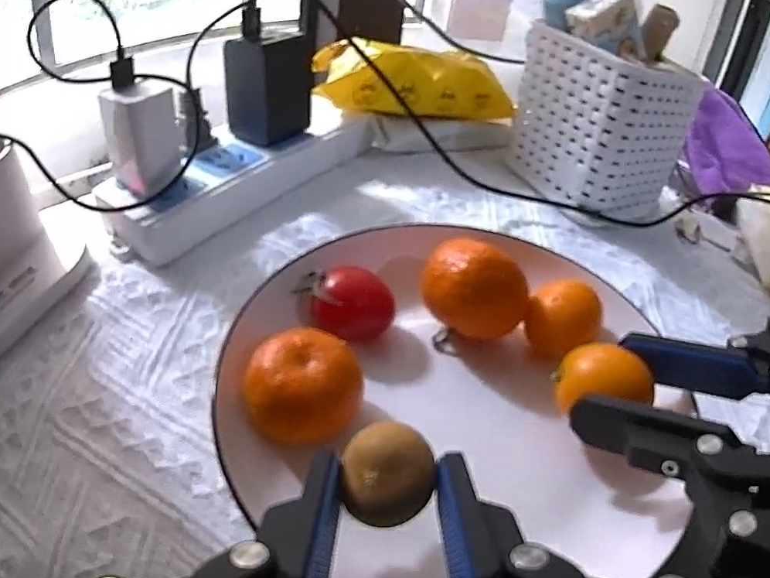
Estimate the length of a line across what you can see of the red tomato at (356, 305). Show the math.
Real span ≈ 3.7 cm
Opposite edges: (307, 285), (394, 320)
Apparent span = √((394 − 307)² + (320 − 285)²) = 94 px
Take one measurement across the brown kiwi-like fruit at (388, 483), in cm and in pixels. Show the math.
Real span ≈ 2.7 cm
Opposite edges: (388, 420), (388, 528)
Apparent span = 528 − 420 = 108 px
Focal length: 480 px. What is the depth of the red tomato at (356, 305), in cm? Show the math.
Depth = focal length × real span / apparent span = 480 × 3.7 / 94 = 18.9 cm
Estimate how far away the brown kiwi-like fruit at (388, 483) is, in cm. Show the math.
Depth = focal length × real span / apparent span = 480 × 2.7 / 108 = 12.0 cm
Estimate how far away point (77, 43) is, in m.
1.158
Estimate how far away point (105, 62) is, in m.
1.235
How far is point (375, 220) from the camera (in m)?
0.260
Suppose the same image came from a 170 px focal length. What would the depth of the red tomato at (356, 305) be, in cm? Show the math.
Depth = focal length × real span / apparent span = 170 × 3.7 / 94 = 6.7 cm
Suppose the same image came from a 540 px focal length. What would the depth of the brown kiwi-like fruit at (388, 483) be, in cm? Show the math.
Depth = focal length × real span / apparent span = 540 × 2.7 / 108 = 13.5 cm
